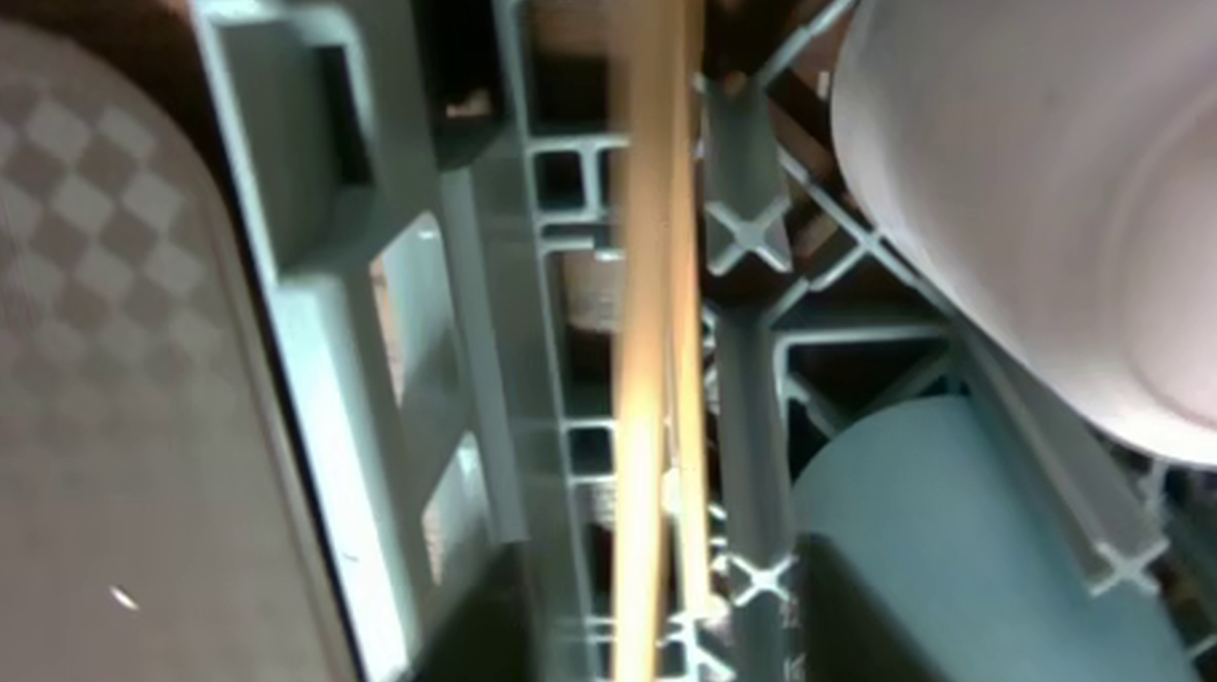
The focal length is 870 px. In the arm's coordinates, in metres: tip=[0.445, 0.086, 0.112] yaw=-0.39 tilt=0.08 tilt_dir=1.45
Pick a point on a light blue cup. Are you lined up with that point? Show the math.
Light blue cup: pixel (1060, 659)
Spot straight below the gripper: (686, 279)
Error right in the image ≈ 0.059 m
Error up in the image ≈ -0.032 m
Image right, in the arm's axes = (cos(yaw), sin(yaw)) = (cos(-0.39), sin(-0.39)) = (0.925, -0.380)
Image up, in the arm's axes = (-sin(yaw), cos(yaw)) = (0.380, 0.925)
Move = error right · image right + error up · image up = 0.059 · (0.925, -0.380) + (-0.032) · (0.380, 0.925) = (0.042, -0.052) m
Target = tip + move = (0.445, 0.086) + (0.042, -0.052) = (0.487, 0.034) m
Length of the move = √(0.042² + (-0.052)²) = 0.067 m
Lined up (within 0.02 m)? 0.067 ≥ 0.02, so no
